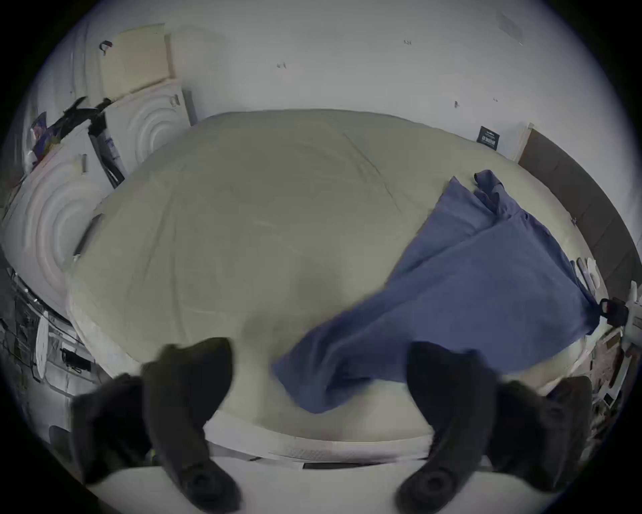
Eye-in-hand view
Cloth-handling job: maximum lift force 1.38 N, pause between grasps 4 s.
Looking at this photo, what's the depth of the point at (486, 285)?
=> 18.8 centimetres
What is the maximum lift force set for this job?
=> 1.38 N
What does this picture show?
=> A wide-angle view of a rumpled blue cloth lying on a pale-covered bed, with dark robot grippers in the foreground and a white wall behind.
I'm trying to tell which is farther from the camera, the point at (169, 339) or the point at (226, 161).
=> the point at (226, 161)
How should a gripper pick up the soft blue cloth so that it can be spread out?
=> Pinch it by an edge or corner
